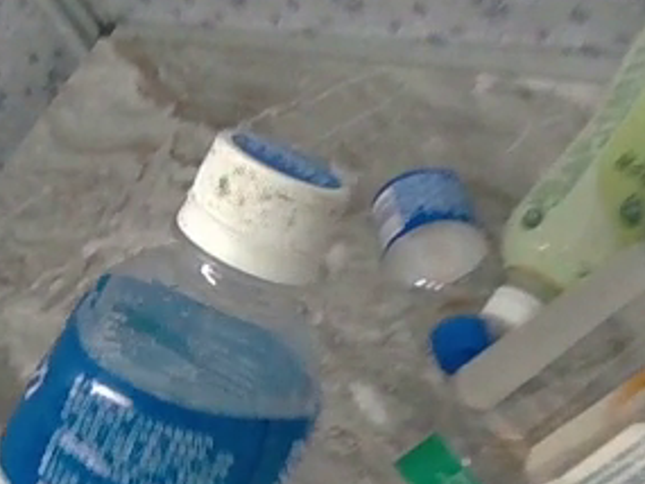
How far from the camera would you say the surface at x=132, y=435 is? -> 17.2 cm
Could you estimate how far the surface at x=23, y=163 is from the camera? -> 76.8 cm
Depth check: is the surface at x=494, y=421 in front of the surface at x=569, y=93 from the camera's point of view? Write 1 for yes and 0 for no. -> 1
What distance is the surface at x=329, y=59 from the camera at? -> 70.4 cm
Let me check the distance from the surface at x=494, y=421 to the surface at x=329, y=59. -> 34.0 cm
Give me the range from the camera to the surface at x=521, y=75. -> 62.1 cm
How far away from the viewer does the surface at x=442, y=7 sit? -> 65.6 cm
